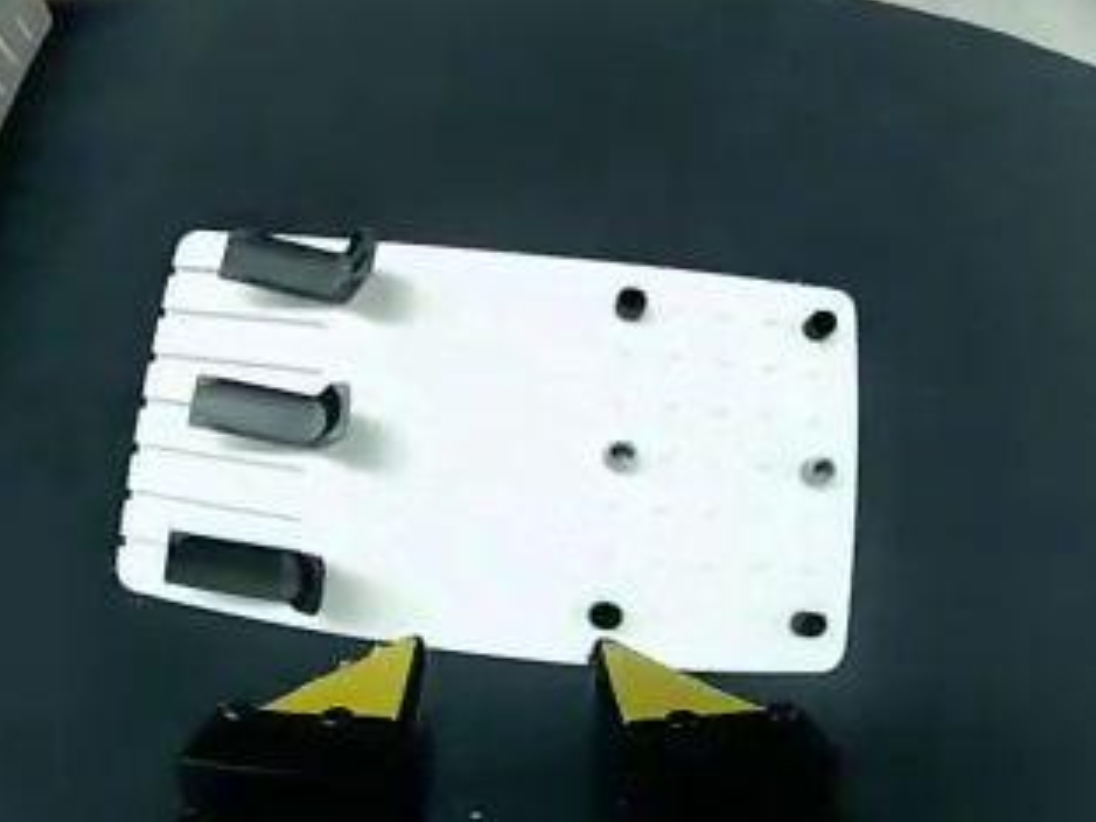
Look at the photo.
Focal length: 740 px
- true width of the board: 6.2 inches
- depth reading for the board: 11.2 inches
